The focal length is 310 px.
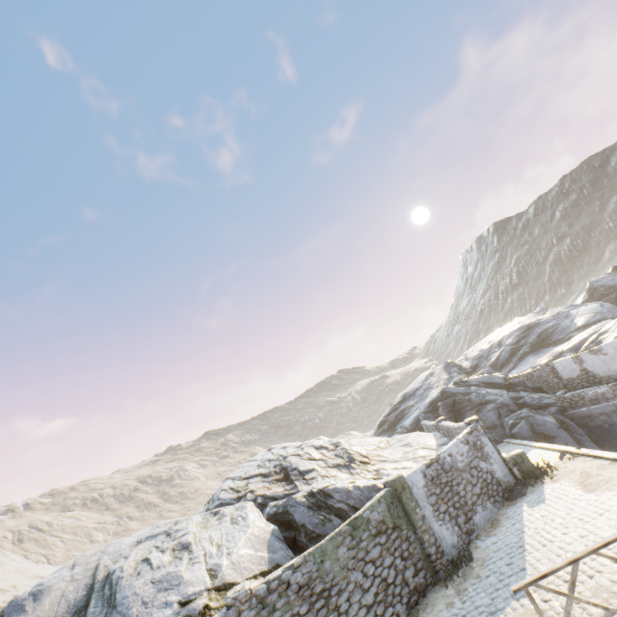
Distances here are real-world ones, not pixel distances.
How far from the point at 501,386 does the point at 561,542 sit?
652 inches

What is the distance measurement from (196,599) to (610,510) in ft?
41.5

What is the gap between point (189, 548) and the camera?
11.1 meters

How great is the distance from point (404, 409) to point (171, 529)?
2502cm

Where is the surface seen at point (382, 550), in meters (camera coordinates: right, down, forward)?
(2.43, 7.99, 10.16)

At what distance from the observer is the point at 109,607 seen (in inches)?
370

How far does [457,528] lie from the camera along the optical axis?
11.6m

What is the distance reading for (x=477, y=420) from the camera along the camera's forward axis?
14914 mm

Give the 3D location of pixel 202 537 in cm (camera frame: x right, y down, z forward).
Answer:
(-400, 867, 1168)

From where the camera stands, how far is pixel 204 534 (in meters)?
11.9

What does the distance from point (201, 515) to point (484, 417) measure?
64.3ft

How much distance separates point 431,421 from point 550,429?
7.37 meters

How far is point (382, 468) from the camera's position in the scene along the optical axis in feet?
59.8

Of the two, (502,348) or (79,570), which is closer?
(79,570)

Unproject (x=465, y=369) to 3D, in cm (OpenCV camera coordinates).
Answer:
(1687, 659, 3322)

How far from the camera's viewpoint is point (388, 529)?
1059cm

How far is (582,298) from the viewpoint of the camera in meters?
37.2

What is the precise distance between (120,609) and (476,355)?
36.6 meters

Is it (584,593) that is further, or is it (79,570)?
(79,570)

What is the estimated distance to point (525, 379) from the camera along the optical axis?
2445 cm

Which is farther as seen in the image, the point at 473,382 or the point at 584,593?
the point at 473,382

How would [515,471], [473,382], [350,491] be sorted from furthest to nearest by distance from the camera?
[473,382], [515,471], [350,491]

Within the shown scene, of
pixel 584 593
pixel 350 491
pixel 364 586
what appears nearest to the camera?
pixel 584 593
